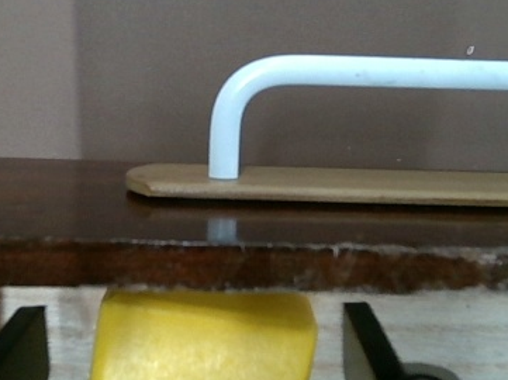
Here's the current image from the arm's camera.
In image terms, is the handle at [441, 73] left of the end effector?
no
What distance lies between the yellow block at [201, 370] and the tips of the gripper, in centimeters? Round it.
5 centimeters
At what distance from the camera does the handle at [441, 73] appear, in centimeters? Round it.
12 centimeters
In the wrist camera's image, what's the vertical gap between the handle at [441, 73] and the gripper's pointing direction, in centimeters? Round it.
up: 7 centimeters
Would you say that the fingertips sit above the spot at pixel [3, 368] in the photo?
yes
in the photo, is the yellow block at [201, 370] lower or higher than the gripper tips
lower
